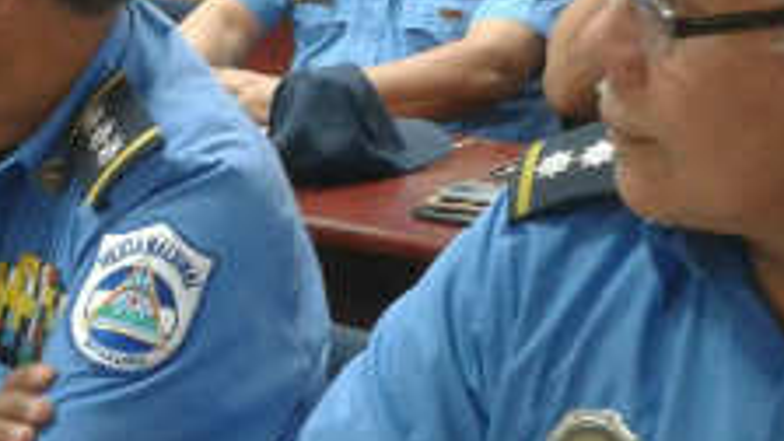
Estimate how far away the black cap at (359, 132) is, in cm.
266.4
